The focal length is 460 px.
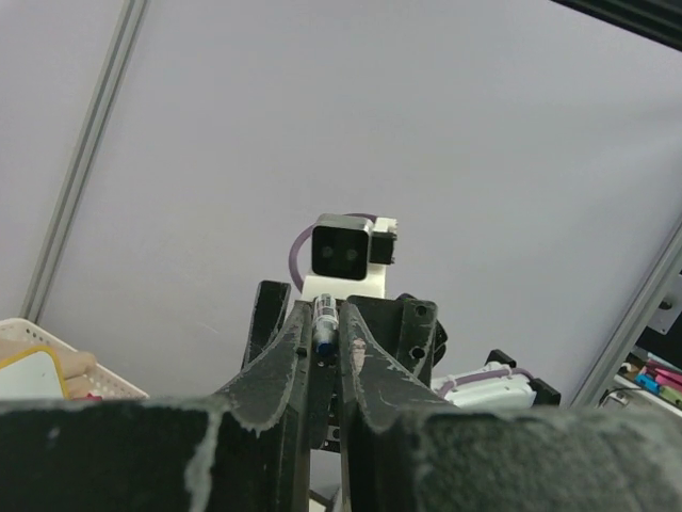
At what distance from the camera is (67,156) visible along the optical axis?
2.837 feet

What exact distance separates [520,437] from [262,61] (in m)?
0.88

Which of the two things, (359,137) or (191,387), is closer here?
(359,137)

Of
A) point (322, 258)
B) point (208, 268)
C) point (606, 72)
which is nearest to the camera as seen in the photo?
point (322, 258)

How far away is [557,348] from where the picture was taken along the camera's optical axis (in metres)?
0.81

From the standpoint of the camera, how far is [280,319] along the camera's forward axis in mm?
298

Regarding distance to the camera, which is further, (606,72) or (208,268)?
(208,268)

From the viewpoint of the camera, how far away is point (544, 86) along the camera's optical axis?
2.497ft

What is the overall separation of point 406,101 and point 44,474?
824mm

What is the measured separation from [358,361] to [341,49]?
801 mm

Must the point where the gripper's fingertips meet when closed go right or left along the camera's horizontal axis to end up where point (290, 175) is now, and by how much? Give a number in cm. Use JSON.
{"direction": "left", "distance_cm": 8.8}

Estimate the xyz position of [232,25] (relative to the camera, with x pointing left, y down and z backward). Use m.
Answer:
(0.195, -0.417, -0.825)

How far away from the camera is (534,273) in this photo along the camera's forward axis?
0.80 m

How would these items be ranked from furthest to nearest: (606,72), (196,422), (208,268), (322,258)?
(208,268) → (606,72) → (322,258) → (196,422)

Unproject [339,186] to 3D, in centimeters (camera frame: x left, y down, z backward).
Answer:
(0.3, -12.5, -82.8)

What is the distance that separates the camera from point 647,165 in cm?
75.2

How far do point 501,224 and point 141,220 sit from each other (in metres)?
0.67

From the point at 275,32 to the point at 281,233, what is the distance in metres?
0.36

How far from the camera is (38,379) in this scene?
1.526 ft

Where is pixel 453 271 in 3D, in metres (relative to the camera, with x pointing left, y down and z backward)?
(-0.198, 0.027, -0.815)

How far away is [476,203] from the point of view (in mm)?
797

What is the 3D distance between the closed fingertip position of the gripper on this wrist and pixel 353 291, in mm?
179

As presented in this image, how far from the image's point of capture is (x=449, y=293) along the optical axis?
821 mm

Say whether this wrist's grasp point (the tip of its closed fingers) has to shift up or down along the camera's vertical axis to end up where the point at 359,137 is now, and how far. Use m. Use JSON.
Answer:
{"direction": "up", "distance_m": 0.228}

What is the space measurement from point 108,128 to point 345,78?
471 mm

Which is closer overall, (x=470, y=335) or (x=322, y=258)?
(x=322, y=258)

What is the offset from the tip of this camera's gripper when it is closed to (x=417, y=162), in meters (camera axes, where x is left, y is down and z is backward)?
(-0.137, -0.181, -0.654)
